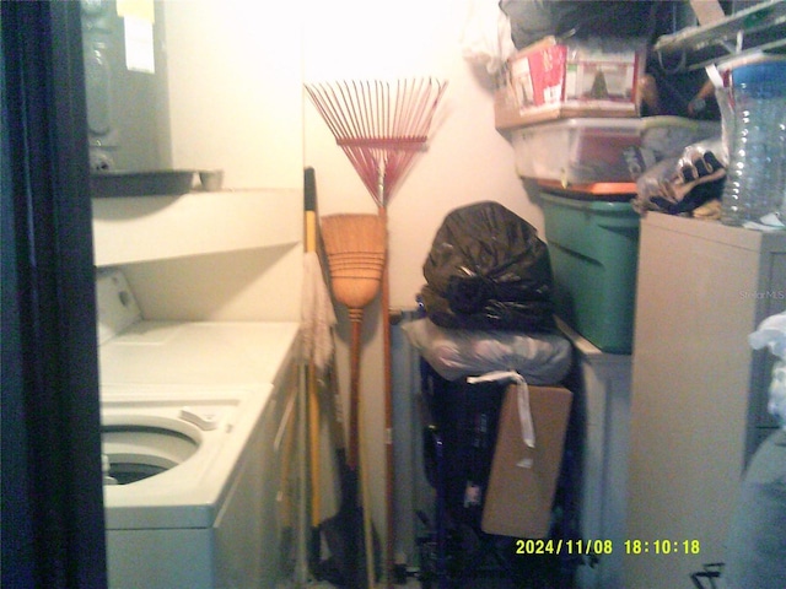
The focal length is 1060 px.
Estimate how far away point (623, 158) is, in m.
2.658
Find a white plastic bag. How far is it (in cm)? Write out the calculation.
Position in the image: (490, 352)
Opposite edges: (409, 340), (570, 361)
Size in the image = √((570 − 409)² + (361 − 340)²) = 162 px
Physical size ≈ 42.2 cm
Distance = focal length × physical size / size in the image = 1060 × 42.2 / 162 = 276.1 cm
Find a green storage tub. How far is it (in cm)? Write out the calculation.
Position in the image: (593, 268)
Opposite edges: (580, 199), (610, 352)
Size in the image = √((610 − 580)² + (352 − 199)²) = 156 px
Physical size ≈ 40.6 cm
Distance = focal length × physical size / size in the image = 1060 × 40.6 / 156 = 275.9 cm
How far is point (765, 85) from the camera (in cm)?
207.4
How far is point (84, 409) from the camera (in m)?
1.548
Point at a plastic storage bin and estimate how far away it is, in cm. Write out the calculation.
Position in the image: (602, 146)
Opposite edges: (516, 158), (720, 131)
Size in the image = √((720 − 516)² + (158 − 131)²) = 206 px
Physical size ≈ 51.6 cm
Distance = focal length × physical size / size in the image = 1060 × 51.6 / 206 = 265.5 cm
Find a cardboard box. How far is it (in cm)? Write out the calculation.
Position in the image: (538, 470)
Opposite edges: (510, 535), (545, 387)
Size in the image = √((545 − 510)² + (535 − 387)²) = 152 px
Physical size ≈ 39.9 cm
Distance = focal length × physical size / size in the image = 1060 × 39.9 / 152 = 278.2 cm
